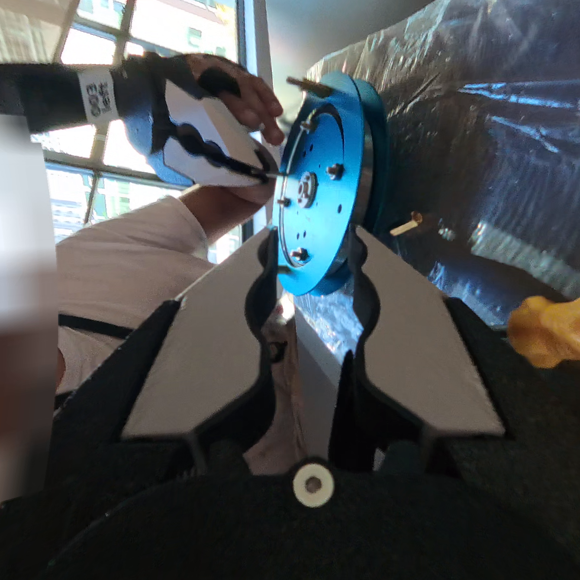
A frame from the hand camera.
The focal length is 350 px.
Between the disc near (320, 188) and point (220, 1), the distance is 404 centimetres.
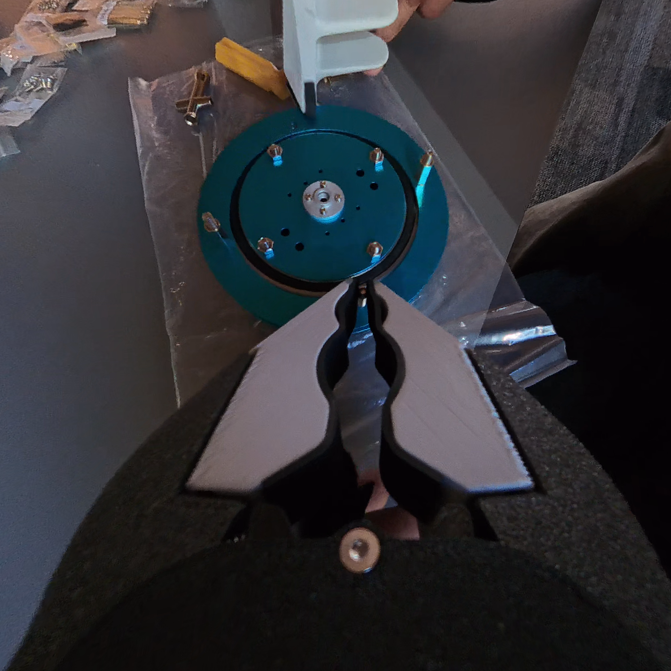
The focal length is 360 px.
Between point (419, 27) and the blue metal disc near (345, 221), the distance is 21 centimetres.
